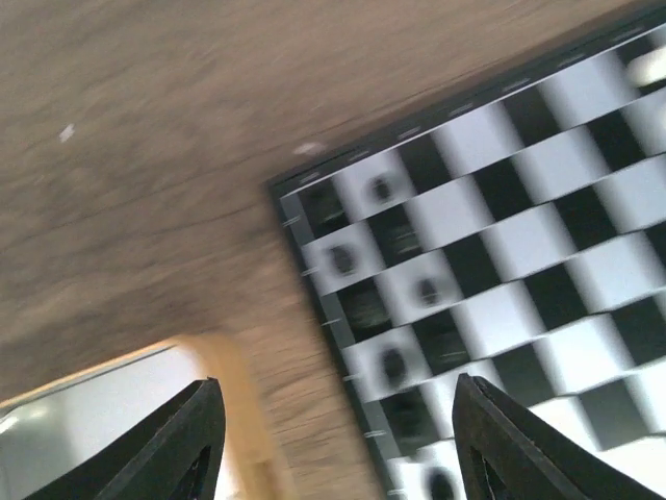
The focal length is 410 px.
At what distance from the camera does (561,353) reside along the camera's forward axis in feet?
0.686

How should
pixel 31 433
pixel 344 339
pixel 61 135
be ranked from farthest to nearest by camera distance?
pixel 61 135 > pixel 31 433 > pixel 344 339

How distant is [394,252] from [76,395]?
229 mm

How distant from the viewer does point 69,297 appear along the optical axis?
0.913ft

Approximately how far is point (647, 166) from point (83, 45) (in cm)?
38.0

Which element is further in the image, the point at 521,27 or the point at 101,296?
the point at 101,296

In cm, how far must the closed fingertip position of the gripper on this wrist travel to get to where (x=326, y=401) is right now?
15.6

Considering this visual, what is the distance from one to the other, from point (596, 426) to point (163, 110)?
1.061 ft

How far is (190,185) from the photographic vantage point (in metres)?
0.273

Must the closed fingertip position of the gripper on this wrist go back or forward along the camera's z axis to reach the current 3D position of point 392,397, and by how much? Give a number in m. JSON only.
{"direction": "forward", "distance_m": 0.125}

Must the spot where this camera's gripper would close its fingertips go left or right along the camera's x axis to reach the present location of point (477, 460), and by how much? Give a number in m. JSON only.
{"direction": "right", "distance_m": 0.027}

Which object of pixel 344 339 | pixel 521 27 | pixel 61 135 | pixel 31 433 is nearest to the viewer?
pixel 344 339

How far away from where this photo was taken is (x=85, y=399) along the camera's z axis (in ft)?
0.871

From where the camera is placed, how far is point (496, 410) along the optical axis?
0.242 ft

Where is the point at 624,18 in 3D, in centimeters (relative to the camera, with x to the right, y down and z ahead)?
(16.0, -13.1, 22.4)

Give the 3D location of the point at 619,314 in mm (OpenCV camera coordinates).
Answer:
(145, 31, 207)

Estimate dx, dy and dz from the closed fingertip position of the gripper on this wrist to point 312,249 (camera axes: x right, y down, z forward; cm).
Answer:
(-1.5, -3.7, 14.2)

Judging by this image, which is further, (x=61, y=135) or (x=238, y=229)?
(x=61, y=135)

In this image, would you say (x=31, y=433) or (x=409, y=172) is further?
(x=31, y=433)

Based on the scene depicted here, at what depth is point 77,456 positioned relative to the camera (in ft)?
0.859

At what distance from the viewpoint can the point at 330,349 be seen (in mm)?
231

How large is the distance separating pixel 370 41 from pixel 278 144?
0.090 m

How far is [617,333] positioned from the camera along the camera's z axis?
20.6 centimetres

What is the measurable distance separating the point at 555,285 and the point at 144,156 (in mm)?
271

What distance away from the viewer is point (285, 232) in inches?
9.52

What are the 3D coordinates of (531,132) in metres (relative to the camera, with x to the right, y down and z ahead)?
(0.108, -0.067, 0.224)

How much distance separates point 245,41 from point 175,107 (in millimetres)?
67
